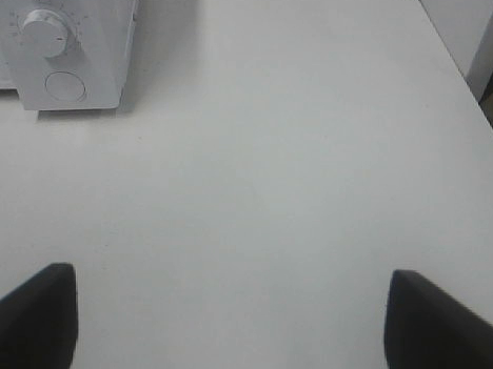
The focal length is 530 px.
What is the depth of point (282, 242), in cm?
42.7
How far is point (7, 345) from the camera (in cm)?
8.3
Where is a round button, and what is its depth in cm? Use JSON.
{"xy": [63, 86], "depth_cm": 49.6}
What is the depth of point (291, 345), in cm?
36.8
